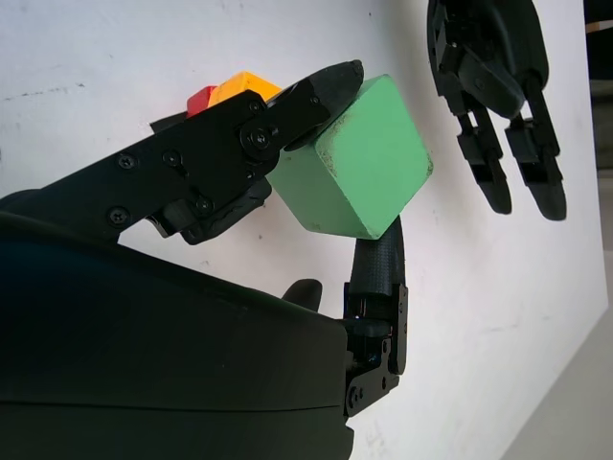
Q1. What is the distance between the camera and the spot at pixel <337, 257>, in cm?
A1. 35 cm.

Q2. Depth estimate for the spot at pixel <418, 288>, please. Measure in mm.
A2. 424 mm.

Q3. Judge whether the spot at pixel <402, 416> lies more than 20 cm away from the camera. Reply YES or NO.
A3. YES.

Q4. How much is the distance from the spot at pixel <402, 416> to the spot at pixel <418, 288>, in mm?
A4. 150 mm.

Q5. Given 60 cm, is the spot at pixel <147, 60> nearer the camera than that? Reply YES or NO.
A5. YES.

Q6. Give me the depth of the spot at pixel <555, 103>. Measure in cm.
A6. 56 cm.

